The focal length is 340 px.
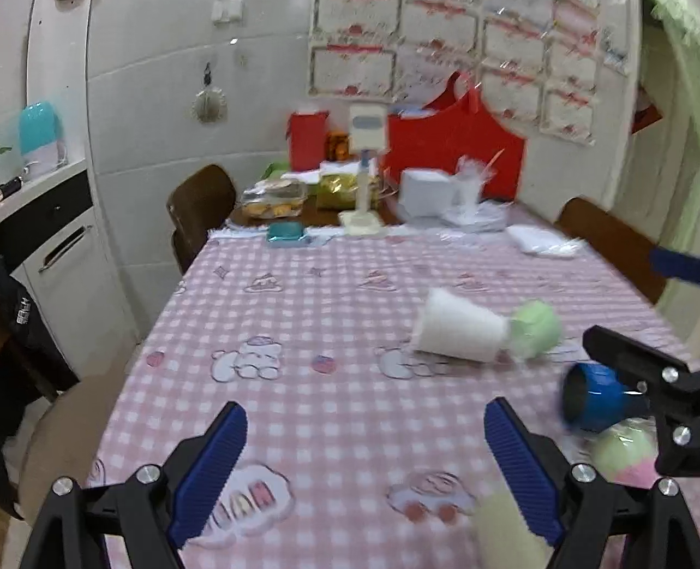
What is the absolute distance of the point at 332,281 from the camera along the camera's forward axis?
0.47m

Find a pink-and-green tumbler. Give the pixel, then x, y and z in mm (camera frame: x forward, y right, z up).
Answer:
(629,456), at (167, 218, -129)

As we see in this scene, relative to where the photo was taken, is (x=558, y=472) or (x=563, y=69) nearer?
(x=558, y=472)

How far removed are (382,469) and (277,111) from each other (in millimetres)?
1035

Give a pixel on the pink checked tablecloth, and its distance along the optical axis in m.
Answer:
(340, 402), 0.296 m

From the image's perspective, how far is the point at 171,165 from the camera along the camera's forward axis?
1.00m

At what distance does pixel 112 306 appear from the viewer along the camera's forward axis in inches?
44.92

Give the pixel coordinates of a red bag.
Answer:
(452, 150)

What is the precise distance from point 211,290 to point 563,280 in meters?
0.58

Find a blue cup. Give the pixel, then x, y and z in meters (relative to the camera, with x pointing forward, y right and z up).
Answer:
(593,396), at (0.227, 0.215, -0.094)

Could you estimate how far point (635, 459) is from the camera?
6.33 inches

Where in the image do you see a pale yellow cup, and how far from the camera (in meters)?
[506, 549], 0.129 meters

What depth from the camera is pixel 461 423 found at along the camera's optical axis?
275 mm

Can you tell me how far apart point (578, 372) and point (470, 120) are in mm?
778

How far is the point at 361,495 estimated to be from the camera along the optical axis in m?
0.22

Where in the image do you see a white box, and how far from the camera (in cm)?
(424, 194), 71.2 cm

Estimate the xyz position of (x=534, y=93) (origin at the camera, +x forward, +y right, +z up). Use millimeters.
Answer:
(932, 645, 707)

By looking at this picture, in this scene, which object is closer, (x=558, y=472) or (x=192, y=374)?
(x=558, y=472)

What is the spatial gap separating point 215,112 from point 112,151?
43.4 cm

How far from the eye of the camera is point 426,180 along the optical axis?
695 millimetres

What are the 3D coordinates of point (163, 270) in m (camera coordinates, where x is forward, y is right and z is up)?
(1.209, -0.753, 0.070)

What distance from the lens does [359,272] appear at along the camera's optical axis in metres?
0.50
